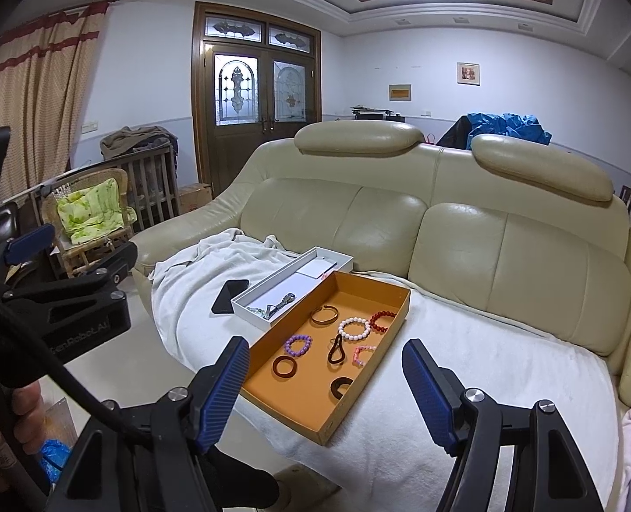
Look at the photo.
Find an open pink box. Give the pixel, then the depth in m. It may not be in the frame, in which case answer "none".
none
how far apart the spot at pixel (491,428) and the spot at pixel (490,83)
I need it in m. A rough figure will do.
Close to 4.28 metres.
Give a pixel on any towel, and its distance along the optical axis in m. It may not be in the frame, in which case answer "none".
(472,362), 0.43 metres
